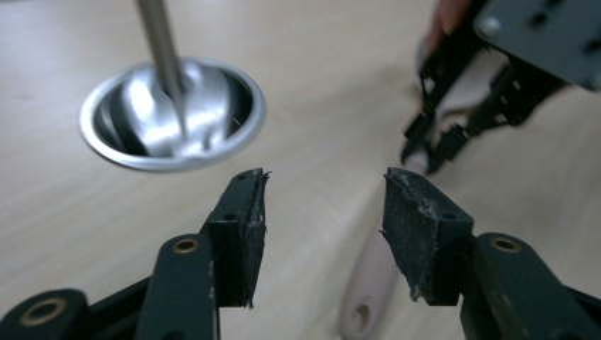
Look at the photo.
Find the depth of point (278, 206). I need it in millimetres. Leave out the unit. 194
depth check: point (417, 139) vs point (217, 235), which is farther point (417, 139)
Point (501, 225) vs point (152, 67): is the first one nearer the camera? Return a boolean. true
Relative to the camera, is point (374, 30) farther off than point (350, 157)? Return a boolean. true
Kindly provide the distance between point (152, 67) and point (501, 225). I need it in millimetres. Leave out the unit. 303
